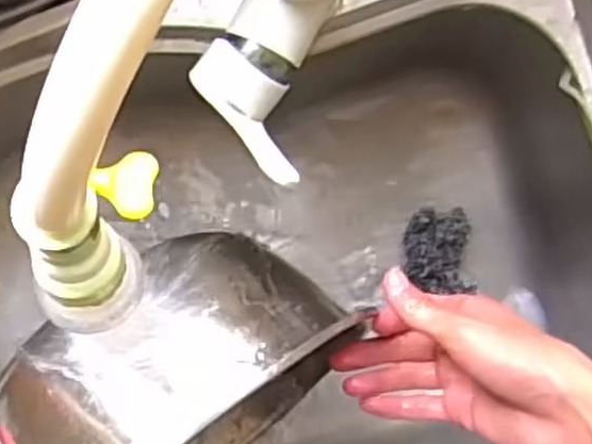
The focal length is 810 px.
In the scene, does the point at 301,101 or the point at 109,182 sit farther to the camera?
the point at 301,101

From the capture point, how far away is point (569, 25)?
0.540 m

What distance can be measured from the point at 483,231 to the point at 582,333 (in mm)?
113

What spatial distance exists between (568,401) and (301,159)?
36.4cm

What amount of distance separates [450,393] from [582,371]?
0.092m

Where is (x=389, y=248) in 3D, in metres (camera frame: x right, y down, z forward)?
(0.078, 0.024, 0.714)

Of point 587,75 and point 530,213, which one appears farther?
point 530,213

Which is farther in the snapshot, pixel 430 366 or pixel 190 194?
pixel 190 194

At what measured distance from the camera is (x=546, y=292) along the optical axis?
68.7 centimetres

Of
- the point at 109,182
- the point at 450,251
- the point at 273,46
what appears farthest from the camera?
the point at 450,251

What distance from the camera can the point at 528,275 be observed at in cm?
70.4

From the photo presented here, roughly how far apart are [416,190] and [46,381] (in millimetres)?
405

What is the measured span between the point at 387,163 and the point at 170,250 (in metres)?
0.319

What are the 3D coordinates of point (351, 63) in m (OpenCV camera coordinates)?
(0.046, -0.136, 0.715)

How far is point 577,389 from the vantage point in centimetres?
41.1

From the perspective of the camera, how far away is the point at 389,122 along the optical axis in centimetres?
71.9

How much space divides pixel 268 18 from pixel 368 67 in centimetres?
27.2

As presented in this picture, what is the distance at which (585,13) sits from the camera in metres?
0.534

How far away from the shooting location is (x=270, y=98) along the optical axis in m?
0.468

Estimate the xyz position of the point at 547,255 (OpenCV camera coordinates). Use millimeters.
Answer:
(198, 27, 676)

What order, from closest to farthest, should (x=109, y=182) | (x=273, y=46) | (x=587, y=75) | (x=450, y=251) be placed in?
(x=109, y=182) → (x=273, y=46) → (x=587, y=75) → (x=450, y=251)

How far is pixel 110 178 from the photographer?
0.276 m

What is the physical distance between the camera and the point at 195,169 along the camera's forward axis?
2.365 feet
